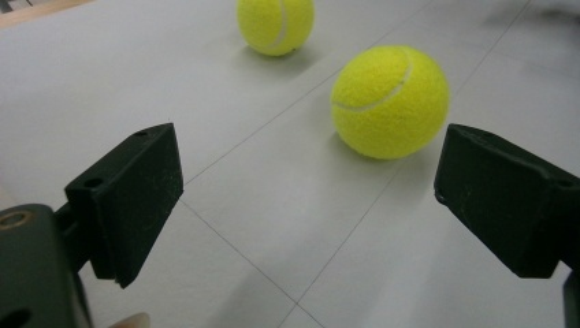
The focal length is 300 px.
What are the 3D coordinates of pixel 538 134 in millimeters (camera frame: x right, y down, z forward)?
(177, -20, 207)

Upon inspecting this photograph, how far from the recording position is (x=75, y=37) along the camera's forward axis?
28.4 centimetres

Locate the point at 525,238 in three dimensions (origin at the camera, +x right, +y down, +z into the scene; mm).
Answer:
(53, 17, 65)

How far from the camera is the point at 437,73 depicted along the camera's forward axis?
154 mm

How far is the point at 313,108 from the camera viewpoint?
21.9 cm

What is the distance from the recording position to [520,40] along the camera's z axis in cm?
30.9

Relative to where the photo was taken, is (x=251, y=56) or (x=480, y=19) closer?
(x=251, y=56)

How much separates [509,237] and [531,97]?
234 mm

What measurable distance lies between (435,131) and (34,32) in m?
0.37

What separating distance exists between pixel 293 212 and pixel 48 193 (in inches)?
5.24

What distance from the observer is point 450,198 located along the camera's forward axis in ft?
0.29

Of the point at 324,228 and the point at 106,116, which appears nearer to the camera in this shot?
the point at 324,228

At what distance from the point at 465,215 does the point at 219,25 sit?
0.30 m

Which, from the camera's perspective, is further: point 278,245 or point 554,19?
point 554,19

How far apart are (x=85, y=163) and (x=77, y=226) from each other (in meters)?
0.14

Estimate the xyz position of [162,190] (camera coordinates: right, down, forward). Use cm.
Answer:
(-3.6, 0.8, 8.4)

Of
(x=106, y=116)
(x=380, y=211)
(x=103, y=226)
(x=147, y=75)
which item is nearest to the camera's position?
(x=103, y=226)

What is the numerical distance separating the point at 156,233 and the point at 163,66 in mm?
212

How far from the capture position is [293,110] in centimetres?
21.7

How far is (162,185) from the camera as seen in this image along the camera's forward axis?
3.30 inches

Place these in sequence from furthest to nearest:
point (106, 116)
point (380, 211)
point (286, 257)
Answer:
point (106, 116) → point (380, 211) → point (286, 257)

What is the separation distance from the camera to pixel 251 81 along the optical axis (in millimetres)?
240

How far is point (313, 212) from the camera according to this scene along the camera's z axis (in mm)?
158
